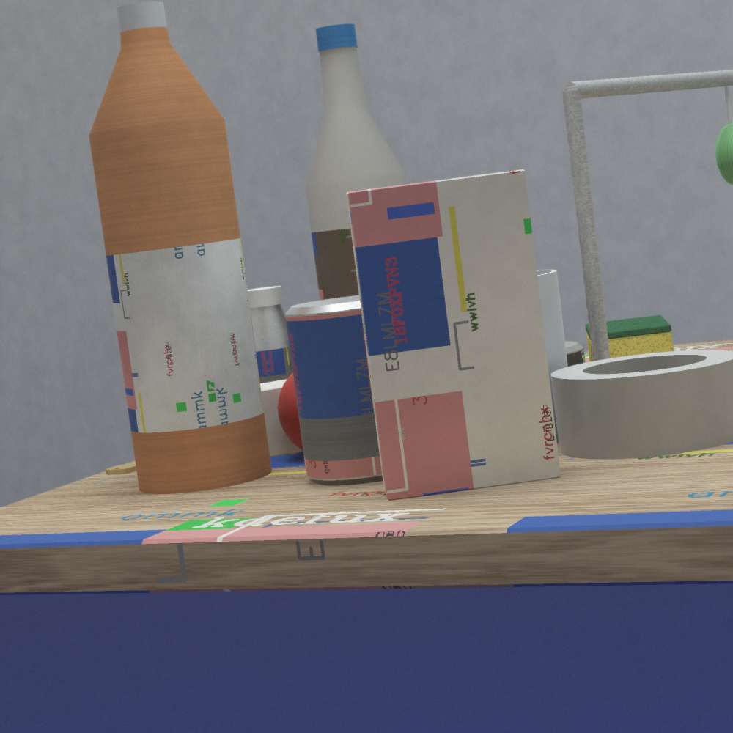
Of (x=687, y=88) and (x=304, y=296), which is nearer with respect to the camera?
(x=687, y=88)

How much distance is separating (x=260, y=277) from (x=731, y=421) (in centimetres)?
434.8

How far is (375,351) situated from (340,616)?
349.2cm

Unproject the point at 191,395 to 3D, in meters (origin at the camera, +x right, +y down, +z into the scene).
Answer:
(-0.110, 0.018, 1.083)

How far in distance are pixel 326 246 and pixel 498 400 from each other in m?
0.352

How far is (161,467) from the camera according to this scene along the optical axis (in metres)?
1.094

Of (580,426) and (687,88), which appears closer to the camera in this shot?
(580,426)

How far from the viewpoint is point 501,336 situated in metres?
0.962

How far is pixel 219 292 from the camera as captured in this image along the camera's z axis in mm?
1087

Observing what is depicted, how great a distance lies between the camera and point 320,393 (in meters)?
1.035

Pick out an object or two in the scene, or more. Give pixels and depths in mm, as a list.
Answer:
- box (454, 334): 960 mm

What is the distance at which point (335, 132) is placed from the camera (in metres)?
1.282

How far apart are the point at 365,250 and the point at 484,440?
12.7 centimetres

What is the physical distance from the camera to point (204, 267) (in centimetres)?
108.1

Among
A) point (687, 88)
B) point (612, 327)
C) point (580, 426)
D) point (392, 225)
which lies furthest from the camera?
point (612, 327)

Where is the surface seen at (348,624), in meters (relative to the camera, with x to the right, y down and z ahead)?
(-0.045, 0.647, 4.295)

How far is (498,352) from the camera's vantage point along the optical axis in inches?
37.89

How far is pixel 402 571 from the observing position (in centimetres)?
87.7
